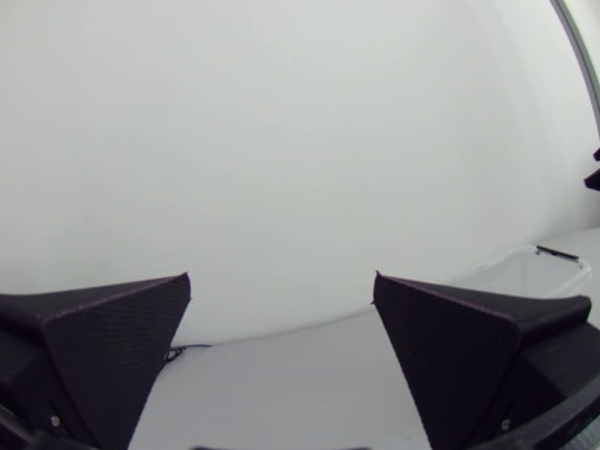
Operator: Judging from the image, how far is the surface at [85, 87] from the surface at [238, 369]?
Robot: Looks like 38in.
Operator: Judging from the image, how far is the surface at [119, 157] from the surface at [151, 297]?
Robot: Looks like 33in.
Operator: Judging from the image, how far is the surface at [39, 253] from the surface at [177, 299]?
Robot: Looks like 44in.
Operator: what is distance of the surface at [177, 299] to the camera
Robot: Depth: 4in.
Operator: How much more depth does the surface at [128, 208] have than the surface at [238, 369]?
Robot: 4in farther.
